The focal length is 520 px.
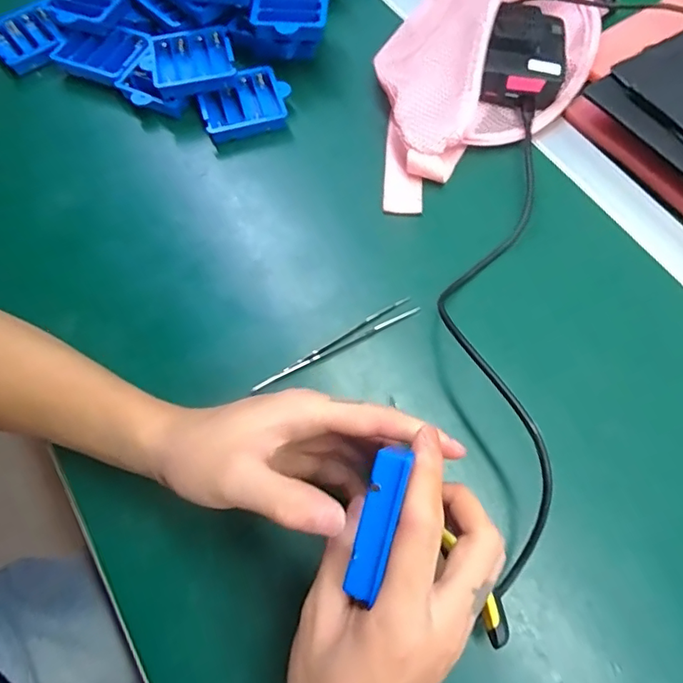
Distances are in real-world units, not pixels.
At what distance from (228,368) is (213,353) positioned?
18 mm

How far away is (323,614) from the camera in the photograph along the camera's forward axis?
0.235 meters

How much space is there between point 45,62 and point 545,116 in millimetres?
448

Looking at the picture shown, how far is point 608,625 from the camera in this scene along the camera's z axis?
1.025 feet

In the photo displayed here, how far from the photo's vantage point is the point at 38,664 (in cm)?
39.1

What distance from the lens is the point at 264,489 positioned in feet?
0.757

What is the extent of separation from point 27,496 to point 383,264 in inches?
18.99

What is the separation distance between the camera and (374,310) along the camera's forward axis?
38.3 centimetres

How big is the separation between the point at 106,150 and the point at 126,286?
0.137 meters

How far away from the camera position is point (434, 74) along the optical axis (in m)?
0.442

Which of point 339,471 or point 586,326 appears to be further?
point 586,326

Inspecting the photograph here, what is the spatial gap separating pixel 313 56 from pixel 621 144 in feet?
0.946

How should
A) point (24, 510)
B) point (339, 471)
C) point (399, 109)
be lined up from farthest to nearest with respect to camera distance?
point (24, 510) > point (399, 109) > point (339, 471)

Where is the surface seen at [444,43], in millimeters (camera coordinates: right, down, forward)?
(89, -257, 452)

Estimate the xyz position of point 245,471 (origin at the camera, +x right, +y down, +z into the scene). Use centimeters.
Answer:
(-4.3, 5.8, 23.4)

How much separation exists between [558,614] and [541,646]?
0.070ft

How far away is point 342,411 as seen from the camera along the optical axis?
0.260m

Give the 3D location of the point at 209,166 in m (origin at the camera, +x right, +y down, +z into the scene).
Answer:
(-0.112, -0.149, 0.445)

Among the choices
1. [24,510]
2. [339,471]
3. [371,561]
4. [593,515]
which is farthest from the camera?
[24,510]

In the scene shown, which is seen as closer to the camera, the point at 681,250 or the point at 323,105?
the point at 681,250

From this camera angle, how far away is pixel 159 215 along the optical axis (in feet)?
1.378

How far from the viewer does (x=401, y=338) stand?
0.381 meters

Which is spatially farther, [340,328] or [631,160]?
[631,160]
